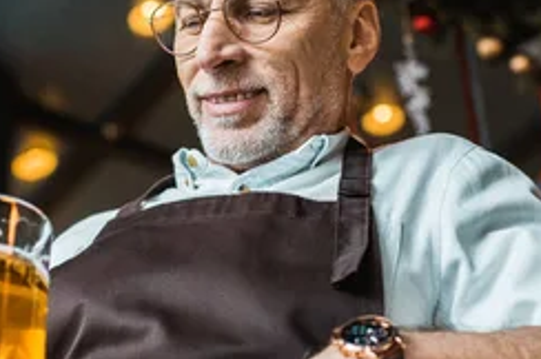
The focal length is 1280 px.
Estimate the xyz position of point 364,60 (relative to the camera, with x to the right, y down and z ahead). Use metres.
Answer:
(0.12, -0.15, 1.58)

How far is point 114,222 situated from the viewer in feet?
4.31

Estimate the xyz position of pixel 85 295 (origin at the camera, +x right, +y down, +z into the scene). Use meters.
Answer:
(-0.18, 0.11, 1.21)

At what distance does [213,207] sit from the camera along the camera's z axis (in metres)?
1.24

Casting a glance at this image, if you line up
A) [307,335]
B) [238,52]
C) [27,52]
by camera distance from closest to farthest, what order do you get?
[307,335] → [238,52] → [27,52]

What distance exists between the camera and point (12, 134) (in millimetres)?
4827

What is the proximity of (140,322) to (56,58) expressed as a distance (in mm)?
3730

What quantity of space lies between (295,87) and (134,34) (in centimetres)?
328

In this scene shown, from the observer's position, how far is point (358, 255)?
1152 millimetres

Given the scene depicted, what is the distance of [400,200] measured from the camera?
124 centimetres

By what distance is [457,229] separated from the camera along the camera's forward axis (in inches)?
47.8

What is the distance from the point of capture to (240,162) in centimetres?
140

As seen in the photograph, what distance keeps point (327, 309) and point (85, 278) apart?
25cm

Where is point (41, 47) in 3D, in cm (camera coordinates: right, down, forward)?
(-85, -49, 473)

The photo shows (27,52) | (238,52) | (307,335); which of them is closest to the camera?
(307,335)

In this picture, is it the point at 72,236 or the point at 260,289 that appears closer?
the point at 260,289

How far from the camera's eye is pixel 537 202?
4.06ft

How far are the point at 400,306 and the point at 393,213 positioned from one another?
0.09m

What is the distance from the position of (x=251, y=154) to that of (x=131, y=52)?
3380 mm

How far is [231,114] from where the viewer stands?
1.40m

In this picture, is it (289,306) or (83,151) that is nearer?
(289,306)

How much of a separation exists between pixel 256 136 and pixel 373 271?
0.29 metres

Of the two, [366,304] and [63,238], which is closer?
[366,304]
